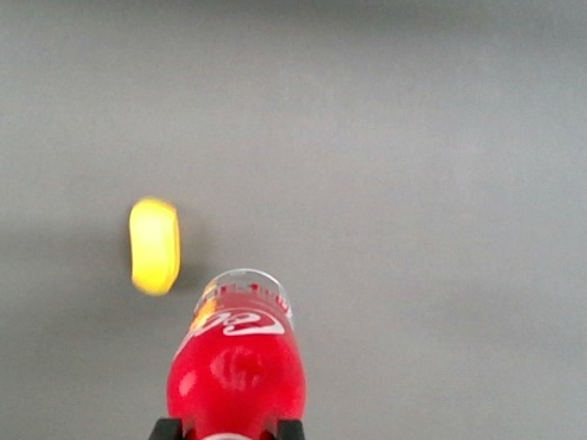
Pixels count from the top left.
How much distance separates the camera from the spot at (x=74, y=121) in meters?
The distance from the camera to the spot at (x=74, y=121) comes out to 0.462 m.
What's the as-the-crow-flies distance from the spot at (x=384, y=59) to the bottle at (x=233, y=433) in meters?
In the real scene, the spot at (x=384, y=59) and the bottle at (x=233, y=433) are separated by 0.406 m, point to point.
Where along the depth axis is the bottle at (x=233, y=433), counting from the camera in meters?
The bottle at (x=233, y=433) appears at a camera distance of 0.136 m.
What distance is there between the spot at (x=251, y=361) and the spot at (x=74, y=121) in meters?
The spot at (x=251, y=361) and the spot at (x=74, y=121) are 0.367 m apart.
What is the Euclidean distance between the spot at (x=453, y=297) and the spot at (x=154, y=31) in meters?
Going straight from the spot at (x=453, y=297) to the spot at (x=154, y=31) covers 0.366 m.
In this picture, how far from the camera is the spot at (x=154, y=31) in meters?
Along the camera's viewing axis, the spot at (x=154, y=31) is 0.457 m out.
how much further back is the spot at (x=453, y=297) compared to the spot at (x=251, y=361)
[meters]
The extra depth of the spot at (x=453, y=297) over the spot at (x=251, y=361) is 0.361 m.
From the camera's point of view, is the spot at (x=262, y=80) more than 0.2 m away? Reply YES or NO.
YES
